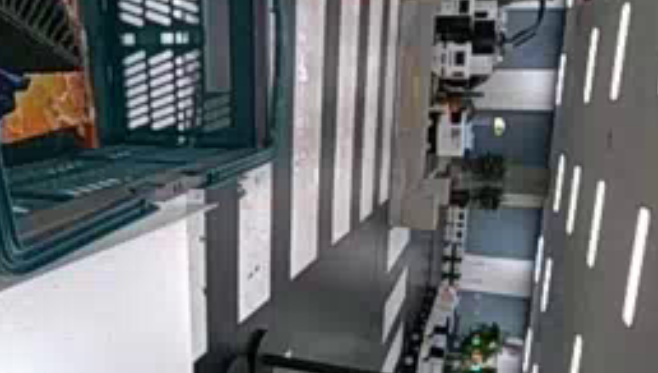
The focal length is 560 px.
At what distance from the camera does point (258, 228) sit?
2810 mm

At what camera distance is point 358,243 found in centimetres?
517.2

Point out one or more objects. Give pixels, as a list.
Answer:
- crate [131, 172]

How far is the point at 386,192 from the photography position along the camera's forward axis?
255.31 inches

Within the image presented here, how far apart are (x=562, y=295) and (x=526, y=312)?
4.40 m

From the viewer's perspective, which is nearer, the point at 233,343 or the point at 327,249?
the point at 233,343

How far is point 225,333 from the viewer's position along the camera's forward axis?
250.9 cm

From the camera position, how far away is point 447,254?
14809 mm

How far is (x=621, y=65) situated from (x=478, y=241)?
293.32 inches

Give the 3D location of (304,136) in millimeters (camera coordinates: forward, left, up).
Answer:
(3434, 155, 300)

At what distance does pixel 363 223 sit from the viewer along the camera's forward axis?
5358 mm

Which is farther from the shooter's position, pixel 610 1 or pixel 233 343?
pixel 610 1

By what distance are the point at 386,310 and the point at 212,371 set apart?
16.827ft

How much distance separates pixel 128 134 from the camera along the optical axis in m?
0.49

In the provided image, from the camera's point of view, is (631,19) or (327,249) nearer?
(327,249)

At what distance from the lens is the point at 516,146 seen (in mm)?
14442

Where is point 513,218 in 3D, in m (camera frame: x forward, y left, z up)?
(14.467, -4.689, -0.844)

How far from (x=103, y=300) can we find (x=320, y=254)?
3.51 metres
